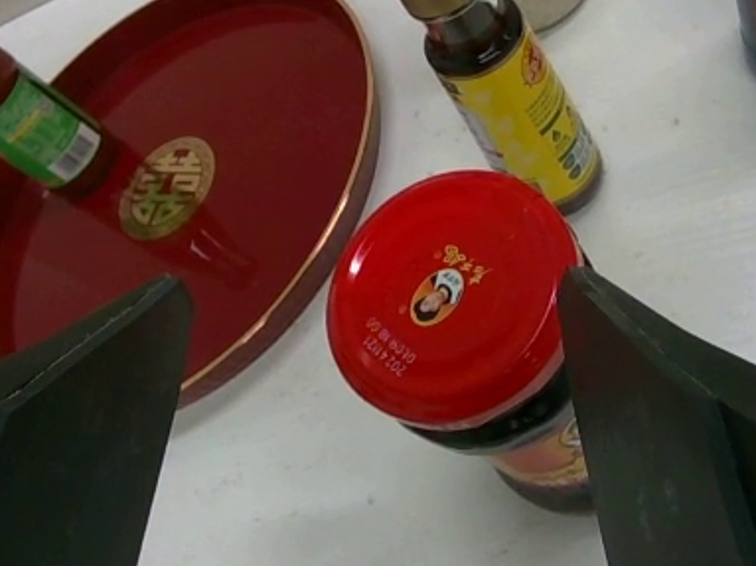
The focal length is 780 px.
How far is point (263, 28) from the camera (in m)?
0.501
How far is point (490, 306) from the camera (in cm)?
17.9
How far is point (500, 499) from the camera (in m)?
0.288
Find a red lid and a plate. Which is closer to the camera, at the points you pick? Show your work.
Red lid: at (445, 334), depth ≈ 18.0 cm
Plate: at (233, 93), depth ≈ 48.1 cm
Comparison: 18.0 < 48.1
Answer: red lid
